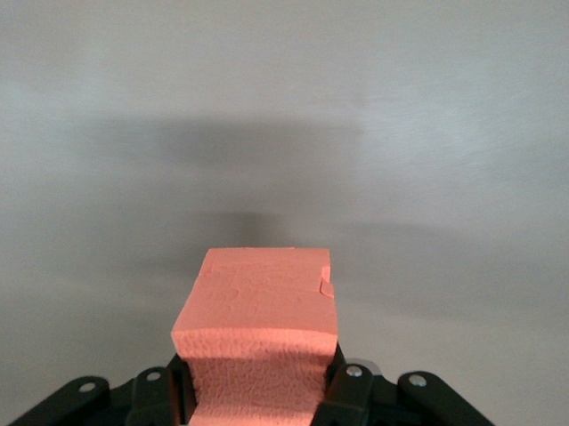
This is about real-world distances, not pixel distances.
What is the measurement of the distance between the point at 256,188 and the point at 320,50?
0.361 ft

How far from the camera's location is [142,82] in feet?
0.858

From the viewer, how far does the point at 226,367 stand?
127mm

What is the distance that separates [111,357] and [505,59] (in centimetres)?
40.1

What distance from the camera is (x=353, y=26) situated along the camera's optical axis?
23.5 cm

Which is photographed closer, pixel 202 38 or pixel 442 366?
pixel 202 38

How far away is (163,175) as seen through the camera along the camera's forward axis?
275mm

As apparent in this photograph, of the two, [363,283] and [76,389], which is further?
[363,283]

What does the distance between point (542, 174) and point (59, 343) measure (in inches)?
17.03

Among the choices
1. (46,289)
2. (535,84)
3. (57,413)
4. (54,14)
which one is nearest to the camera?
(57,413)

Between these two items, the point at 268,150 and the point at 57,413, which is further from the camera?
the point at 268,150

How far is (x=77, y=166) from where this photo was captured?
11.17 inches

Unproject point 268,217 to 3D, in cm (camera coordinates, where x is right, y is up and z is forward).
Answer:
(-1.3, -0.4, 27.2)

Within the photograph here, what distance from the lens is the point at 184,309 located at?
13.6cm

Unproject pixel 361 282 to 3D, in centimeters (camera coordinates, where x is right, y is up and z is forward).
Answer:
(6.2, -5.5, 27.3)

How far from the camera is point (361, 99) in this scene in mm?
244

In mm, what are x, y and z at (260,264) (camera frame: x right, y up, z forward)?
(-11, -24, 163)

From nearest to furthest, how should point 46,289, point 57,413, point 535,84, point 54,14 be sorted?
1. point 57,413
2. point 535,84
3. point 54,14
4. point 46,289

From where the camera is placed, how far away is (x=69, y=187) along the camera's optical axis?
0.946 feet

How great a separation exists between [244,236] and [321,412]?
0.647 feet

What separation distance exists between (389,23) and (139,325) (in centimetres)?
31.5

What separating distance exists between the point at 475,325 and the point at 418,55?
20.8cm

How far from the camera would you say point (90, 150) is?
0.279 m
